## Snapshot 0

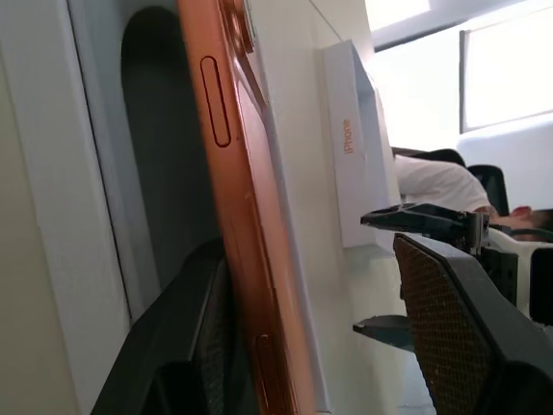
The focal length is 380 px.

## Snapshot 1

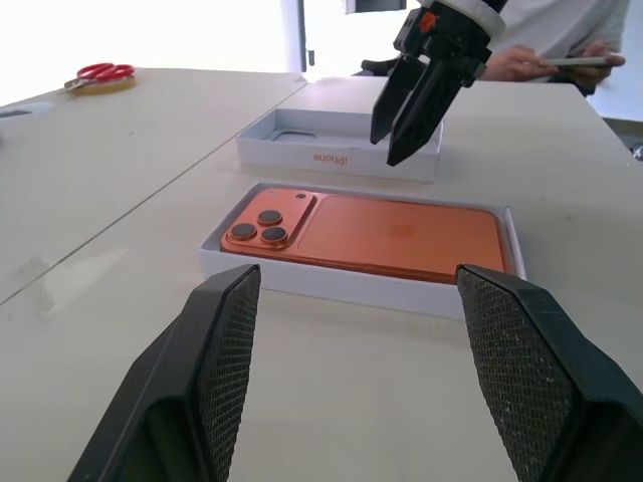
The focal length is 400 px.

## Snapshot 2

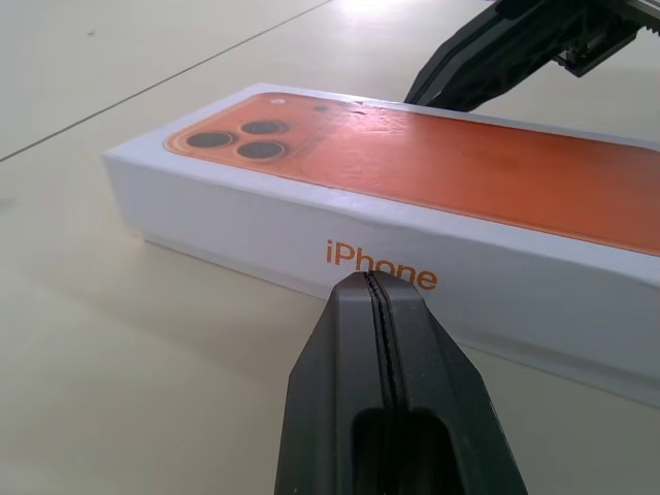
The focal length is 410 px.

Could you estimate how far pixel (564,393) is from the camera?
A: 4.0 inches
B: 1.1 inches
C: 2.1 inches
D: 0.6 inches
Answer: A
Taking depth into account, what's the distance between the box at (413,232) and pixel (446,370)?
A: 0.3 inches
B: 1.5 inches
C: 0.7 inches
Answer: B
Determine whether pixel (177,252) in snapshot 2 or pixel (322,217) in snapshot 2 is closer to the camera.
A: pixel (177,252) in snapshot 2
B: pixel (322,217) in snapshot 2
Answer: B
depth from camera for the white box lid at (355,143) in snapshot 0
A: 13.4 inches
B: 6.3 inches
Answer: A
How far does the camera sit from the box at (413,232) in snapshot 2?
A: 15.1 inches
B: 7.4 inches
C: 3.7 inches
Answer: C
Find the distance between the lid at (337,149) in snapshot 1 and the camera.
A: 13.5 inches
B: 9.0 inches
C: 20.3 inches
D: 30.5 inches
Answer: A
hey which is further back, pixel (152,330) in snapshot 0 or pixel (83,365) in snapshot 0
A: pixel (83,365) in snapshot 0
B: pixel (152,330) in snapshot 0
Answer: A
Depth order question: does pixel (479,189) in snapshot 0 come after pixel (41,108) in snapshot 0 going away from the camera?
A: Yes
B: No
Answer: A
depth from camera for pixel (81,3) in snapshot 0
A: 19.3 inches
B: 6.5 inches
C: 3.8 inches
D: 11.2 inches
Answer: C
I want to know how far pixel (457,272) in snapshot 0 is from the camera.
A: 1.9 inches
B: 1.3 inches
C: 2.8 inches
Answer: C
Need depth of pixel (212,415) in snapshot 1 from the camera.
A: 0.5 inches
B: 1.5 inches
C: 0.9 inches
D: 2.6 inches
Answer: D
